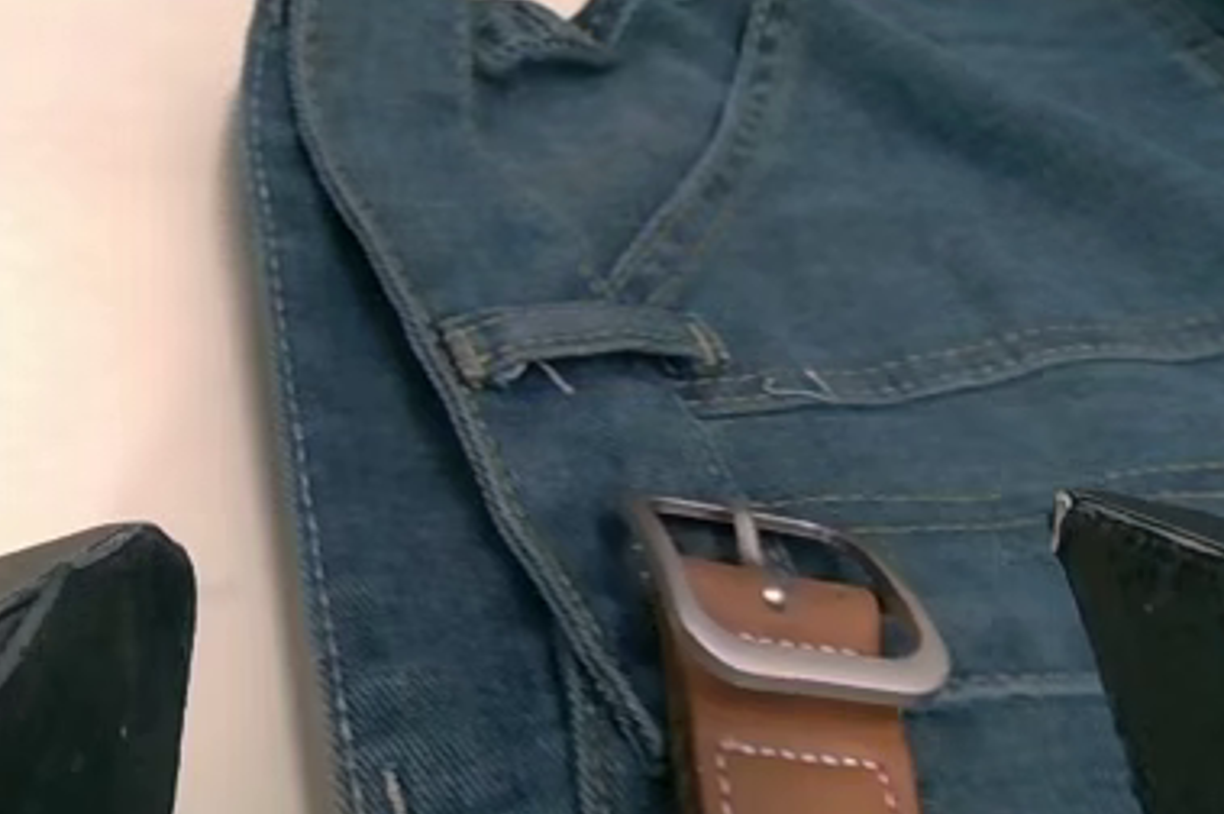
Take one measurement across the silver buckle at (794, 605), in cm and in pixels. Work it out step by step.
Real span ≈ 3.9 cm
Edges: (655, 586), (934, 624)
Span in pixels = √((934 - 655)² + (624 - 586)²) = 282 px
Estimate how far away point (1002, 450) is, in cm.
22.4
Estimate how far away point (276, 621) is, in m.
0.19
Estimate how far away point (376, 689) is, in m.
0.17
